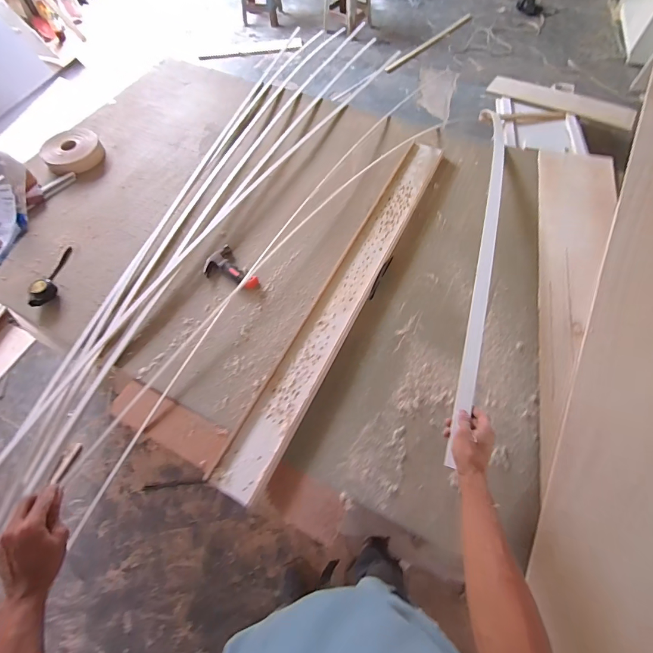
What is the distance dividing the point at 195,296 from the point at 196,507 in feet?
3.15

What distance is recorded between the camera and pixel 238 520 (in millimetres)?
1342

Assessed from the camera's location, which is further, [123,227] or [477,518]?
[123,227]

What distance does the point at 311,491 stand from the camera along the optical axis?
672 millimetres

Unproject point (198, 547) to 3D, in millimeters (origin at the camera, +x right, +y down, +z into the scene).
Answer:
(-502, 863, 1318)

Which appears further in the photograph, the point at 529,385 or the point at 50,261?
the point at 50,261

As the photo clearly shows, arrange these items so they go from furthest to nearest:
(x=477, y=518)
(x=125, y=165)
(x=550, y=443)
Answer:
(x=125, y=165), (x=550, y=443), (x=477, y=518)

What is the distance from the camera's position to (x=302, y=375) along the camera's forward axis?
76.2 cm

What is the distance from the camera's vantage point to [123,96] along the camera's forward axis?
1.33 meters

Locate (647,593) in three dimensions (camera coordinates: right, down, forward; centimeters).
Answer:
(52.9, 43.8, 55.5)

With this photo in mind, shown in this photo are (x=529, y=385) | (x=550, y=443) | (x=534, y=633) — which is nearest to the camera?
(x=534, y=633)

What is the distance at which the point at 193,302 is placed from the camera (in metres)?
0.89

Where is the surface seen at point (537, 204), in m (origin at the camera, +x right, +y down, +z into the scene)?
(0.628, -0.365, 1.005)

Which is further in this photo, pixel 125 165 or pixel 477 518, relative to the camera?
pixel 125 165

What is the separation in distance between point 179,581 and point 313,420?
108.0 cm

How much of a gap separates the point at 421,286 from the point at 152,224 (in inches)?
32.54

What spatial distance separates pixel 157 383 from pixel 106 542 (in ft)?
3.65

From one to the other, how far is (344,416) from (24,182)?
118.8 cm

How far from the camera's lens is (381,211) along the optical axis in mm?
996

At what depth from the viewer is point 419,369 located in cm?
77.3

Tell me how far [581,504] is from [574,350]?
0.33m

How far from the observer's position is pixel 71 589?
1.31 m

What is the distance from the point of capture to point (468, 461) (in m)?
0.55
